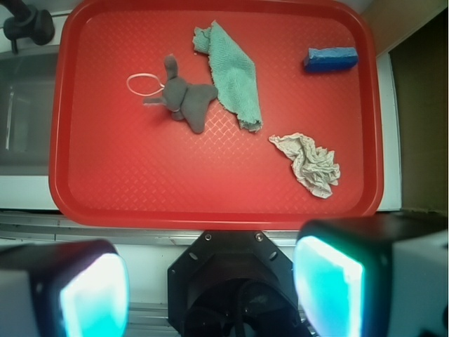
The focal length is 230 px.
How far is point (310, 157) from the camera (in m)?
0.271
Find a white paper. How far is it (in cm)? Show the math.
Position in the image: (309, 162)
Edge pixels: (293, 171), (325, 148)
Size in the image = √((325 - 293)² + (171 - 148)²) = 39 px
Actual size ≈ 4.6 cm
Depth = focal length × actual size / size in the image = 230 × 4.6 / 39 = 27.1 cm
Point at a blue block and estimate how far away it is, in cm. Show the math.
Position in the image: (330, 59)
Edge pixels: (330, 48), (331, 71)
Size in the image = √((331 - 330)² + (71 - 48)²) = 23 px
Actual size ≈ 3.0 cm
Depth = focal length × actual size / size in the image = 230 × 3.0 / 23 = 30.0 cm
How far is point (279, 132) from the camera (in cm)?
29.5
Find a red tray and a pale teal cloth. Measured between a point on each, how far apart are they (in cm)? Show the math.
Red tray: pixel (134, 175), depth ≈ 29.1 cm
Pale teal cloth: pixel (236, 74), depth ≈ 29.0 cm
Difference across the image ≈ 18.2 cm
Depth difference = 29.1 - 29.0 = 0.1 cm
Total distance = √(difference across the image² + depth difference²) = √(18.2² + 0.1²) = 18.2 cm
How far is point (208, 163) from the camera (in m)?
0.292
